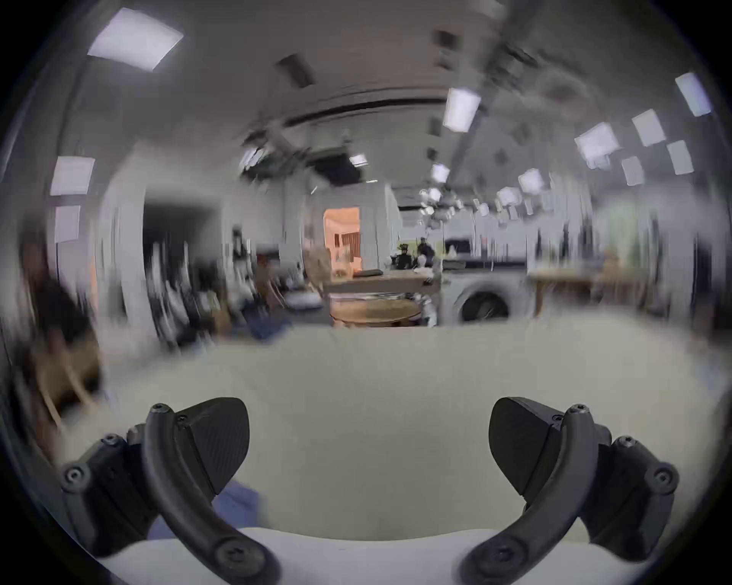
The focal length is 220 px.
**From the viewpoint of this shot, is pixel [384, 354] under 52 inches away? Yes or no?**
yes

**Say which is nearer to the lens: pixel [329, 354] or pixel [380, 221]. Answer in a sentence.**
That's pixel [329, 354].

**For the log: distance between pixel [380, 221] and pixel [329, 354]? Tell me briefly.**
Looks like 230.8 inches.

